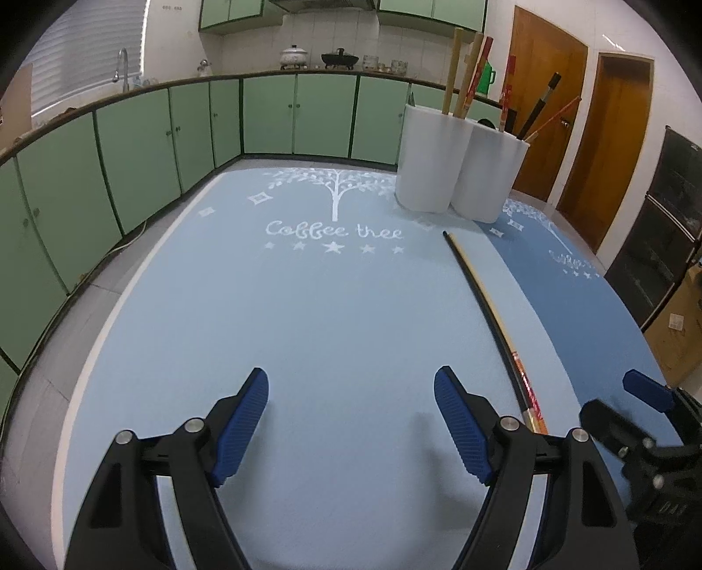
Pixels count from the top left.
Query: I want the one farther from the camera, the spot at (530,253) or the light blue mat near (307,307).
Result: The spot at (530,253)
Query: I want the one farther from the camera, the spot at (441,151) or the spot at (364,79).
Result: The spot at (364,79)
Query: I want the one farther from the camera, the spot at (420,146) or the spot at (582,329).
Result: The spot at (420,146)
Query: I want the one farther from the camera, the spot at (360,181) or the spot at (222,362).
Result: The spot at (360,181)
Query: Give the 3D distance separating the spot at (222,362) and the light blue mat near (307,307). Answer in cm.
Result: About 6.7 cm
